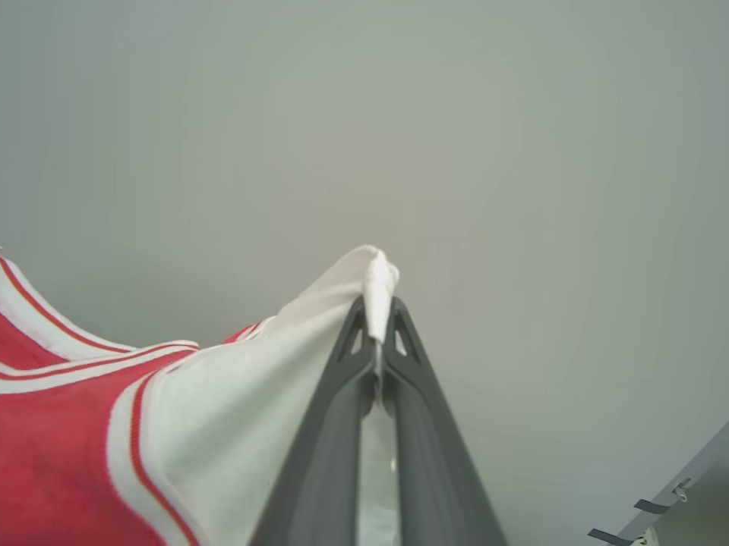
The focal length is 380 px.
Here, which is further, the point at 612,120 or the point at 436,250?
the point at 436,250

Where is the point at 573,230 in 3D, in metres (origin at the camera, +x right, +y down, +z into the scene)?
(0.221, -0.045, 0.390)

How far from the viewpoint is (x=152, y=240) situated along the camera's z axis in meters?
0.549

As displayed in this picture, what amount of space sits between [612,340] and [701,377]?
0.112 metres

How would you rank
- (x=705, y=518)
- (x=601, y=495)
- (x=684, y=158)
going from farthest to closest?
(x=705, y=518) → (x=601, y=495) → (x=684, y=158)

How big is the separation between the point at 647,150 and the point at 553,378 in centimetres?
28.4

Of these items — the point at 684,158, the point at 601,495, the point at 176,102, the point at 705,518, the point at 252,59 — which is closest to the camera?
the point at 684,158

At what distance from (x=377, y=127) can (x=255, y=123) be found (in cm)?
14.6

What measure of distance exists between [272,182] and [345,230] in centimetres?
10.8

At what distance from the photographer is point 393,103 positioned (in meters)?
0.382

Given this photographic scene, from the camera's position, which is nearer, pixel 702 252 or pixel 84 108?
pixel 702 252

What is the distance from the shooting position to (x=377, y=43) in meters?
0.361

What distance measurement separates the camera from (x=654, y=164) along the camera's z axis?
34.4 cm

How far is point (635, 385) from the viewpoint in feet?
1.466

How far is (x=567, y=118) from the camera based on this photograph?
13.67 inches

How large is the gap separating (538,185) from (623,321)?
189mm

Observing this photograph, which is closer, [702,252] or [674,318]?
[702,252]

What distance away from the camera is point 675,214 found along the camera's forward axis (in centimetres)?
35.6

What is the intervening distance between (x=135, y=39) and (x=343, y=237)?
0.336m

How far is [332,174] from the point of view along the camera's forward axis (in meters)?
0.431

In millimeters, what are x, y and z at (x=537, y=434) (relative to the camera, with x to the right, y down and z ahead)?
(242, 227, 518)

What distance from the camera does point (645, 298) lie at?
39.9 centimetres

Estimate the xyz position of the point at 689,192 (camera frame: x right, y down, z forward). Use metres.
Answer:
(0.309, -0.077, 0.345)
